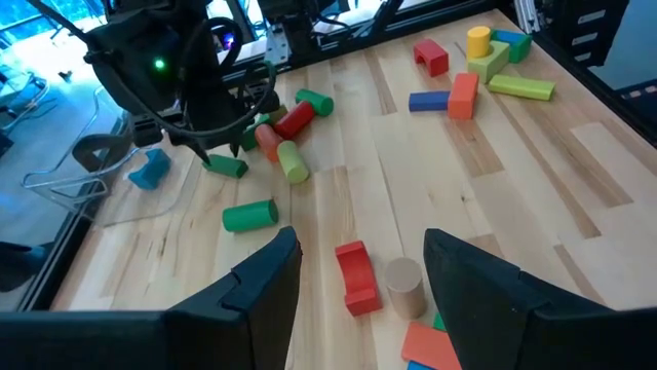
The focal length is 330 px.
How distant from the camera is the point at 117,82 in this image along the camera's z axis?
11.01 inches

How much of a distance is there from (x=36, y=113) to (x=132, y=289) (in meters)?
3.956

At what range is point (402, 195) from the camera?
1.261 feet

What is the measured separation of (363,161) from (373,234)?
11.3 cm

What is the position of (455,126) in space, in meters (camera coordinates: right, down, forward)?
(0.161, -0.080, 0.433)

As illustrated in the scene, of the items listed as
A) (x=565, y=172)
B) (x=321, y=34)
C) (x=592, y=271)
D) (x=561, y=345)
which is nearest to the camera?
(x=561, y=345)

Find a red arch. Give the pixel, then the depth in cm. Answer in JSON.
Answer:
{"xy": [355, 276], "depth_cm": 32.5}

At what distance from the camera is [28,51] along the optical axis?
12.074ft

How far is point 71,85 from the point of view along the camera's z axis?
3441 mm

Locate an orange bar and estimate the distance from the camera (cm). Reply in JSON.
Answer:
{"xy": [431, 345], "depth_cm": 26.4}

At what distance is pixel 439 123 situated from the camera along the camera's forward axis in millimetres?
443

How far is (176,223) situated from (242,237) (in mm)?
117

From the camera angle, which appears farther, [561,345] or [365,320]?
[365,320]

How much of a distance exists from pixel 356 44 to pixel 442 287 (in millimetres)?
611

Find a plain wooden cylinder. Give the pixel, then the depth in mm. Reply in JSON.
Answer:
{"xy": [404, 286], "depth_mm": 255}

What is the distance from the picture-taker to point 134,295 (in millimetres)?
395

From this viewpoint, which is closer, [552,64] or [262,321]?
[262,321]

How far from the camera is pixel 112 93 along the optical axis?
291mm

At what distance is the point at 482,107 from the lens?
44.1cm

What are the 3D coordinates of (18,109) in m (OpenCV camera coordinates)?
(-3.088, -0.776, 3.247)
